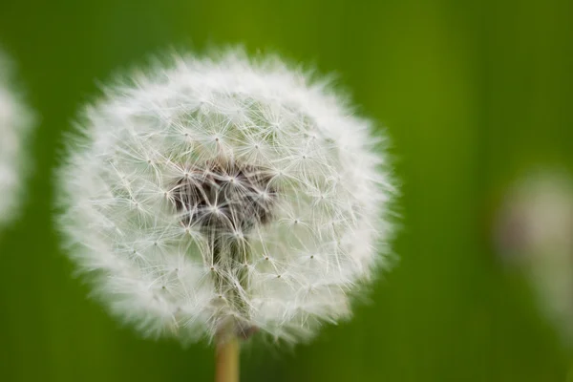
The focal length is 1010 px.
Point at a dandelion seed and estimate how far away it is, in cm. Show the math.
Location: (226, 200)
Edges: (60, 182), (384, 214)
Size in pixels = sqrt((384 - 60)^2 + (214 - 182)^2) = 326 px
True size: about 4.3 cm
Distance from the camera = focal length * true size / size in pixels = 1010 * 4.3 / 326 = 13.3 cm
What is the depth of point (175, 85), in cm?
14.1
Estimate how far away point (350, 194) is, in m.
0.14
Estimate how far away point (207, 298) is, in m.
0.13
